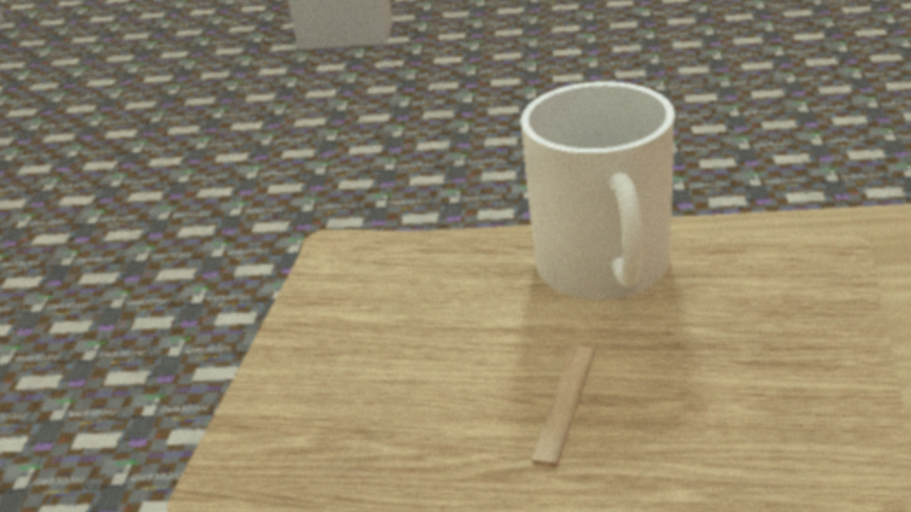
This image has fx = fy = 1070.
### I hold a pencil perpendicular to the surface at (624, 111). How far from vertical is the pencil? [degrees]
~90°

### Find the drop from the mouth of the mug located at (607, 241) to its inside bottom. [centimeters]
~8.5 cm

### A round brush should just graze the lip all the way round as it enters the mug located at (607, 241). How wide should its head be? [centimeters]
~7.2 cm

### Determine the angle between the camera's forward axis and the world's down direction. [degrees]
~57°

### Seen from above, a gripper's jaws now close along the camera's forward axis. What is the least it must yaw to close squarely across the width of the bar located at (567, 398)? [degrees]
~72°

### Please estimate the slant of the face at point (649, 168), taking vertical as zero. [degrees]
~1°

